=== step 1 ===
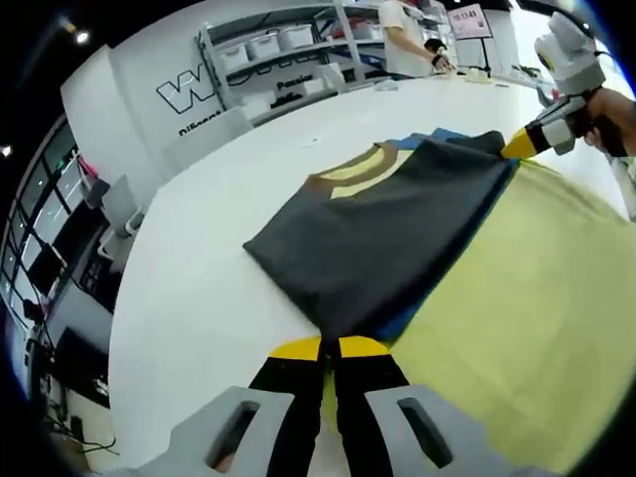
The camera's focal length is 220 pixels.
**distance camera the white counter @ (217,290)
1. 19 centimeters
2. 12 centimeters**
1

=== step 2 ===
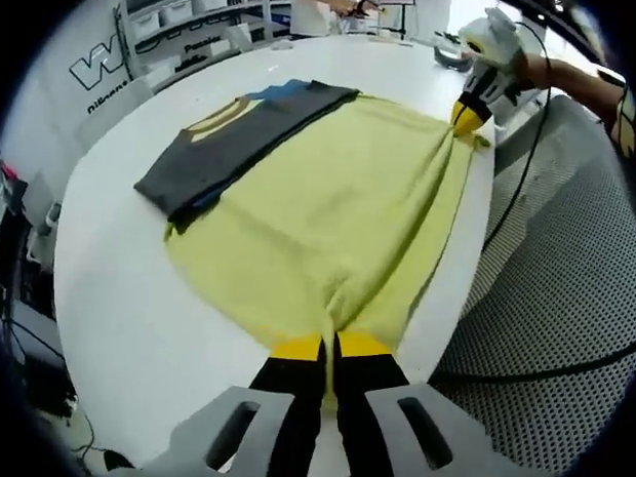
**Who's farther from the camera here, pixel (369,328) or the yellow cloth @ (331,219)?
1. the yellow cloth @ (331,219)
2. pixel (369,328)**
1

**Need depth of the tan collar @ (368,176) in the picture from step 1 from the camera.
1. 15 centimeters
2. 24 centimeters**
2

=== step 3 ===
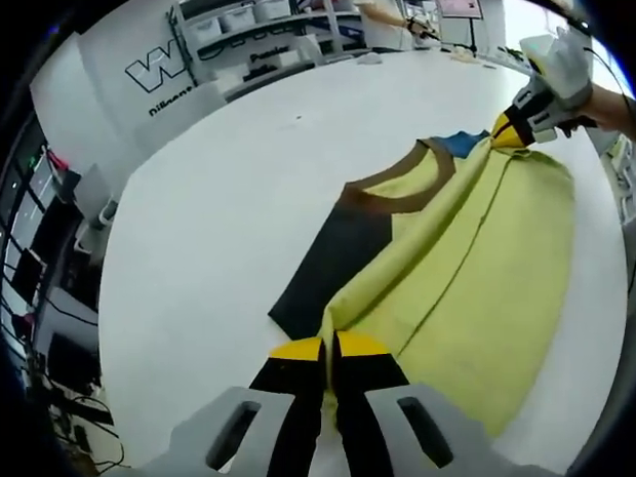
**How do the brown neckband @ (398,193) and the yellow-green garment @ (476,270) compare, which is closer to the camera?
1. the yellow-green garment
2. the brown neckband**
1

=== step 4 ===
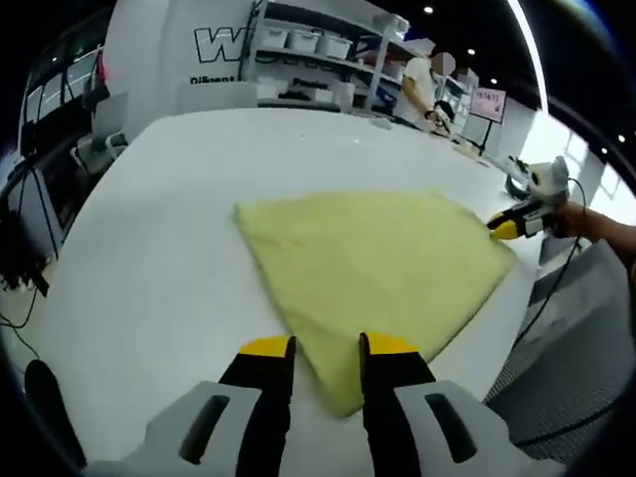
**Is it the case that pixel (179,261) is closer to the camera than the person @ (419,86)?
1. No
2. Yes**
2

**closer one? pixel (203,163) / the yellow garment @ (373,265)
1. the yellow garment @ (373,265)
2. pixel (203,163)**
1

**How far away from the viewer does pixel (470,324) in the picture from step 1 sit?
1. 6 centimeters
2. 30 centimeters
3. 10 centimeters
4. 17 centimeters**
3

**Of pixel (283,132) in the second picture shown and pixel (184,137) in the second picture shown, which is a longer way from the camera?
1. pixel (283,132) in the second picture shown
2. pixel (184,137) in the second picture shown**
2

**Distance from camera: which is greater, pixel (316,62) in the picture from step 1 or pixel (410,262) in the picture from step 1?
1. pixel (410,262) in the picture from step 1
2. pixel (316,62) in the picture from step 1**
2

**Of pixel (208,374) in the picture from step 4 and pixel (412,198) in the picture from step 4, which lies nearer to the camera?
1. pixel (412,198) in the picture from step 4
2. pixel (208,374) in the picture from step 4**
2

